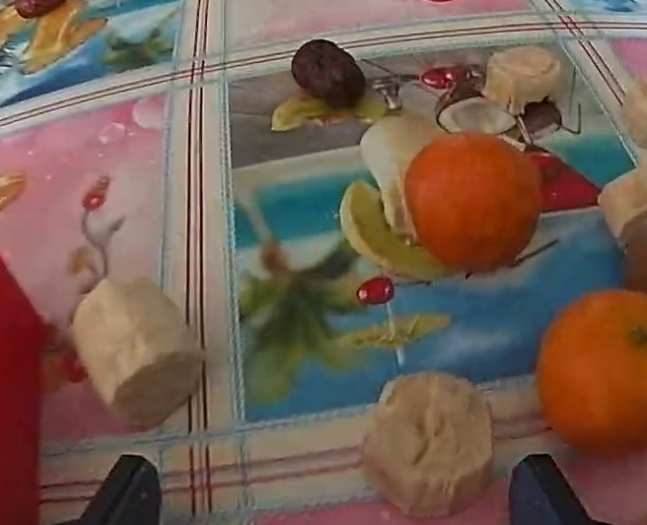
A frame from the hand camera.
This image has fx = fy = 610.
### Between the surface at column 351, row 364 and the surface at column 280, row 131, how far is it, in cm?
8.6 cm

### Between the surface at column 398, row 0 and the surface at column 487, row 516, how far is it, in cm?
20.3 cm

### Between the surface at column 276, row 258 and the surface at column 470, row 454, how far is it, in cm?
7.6 cm

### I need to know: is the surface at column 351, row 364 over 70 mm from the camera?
Yes

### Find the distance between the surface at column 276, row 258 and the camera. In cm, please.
16.2 cm

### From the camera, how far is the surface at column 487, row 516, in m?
0.116 m

